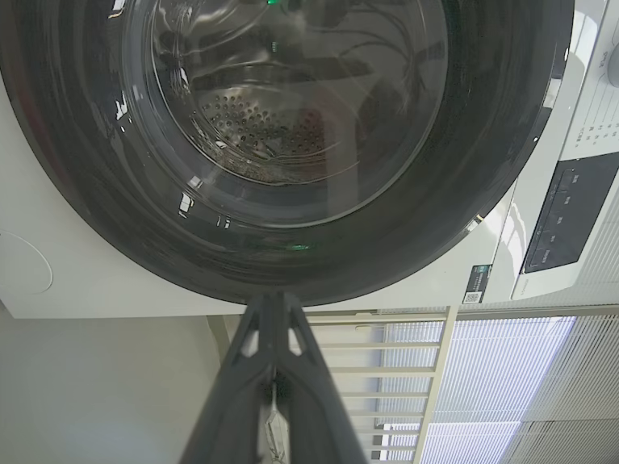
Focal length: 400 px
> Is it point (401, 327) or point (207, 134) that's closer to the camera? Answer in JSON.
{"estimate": "point (207, 134)"}
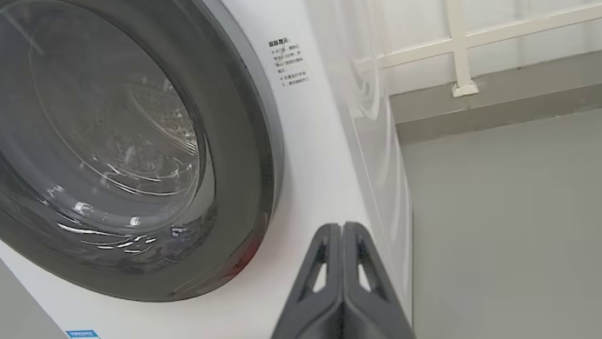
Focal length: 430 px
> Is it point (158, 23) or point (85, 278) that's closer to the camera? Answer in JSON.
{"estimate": "point (158, 23)"}
